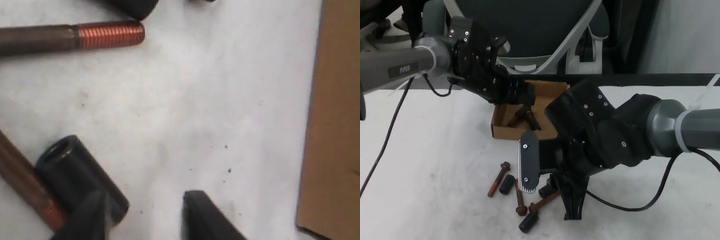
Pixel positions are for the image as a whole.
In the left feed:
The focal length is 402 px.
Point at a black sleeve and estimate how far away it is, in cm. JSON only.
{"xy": [80, 177], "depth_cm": 13.8}
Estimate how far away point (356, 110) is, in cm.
18.3
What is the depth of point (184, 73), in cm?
17.4
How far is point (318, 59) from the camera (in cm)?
20.7
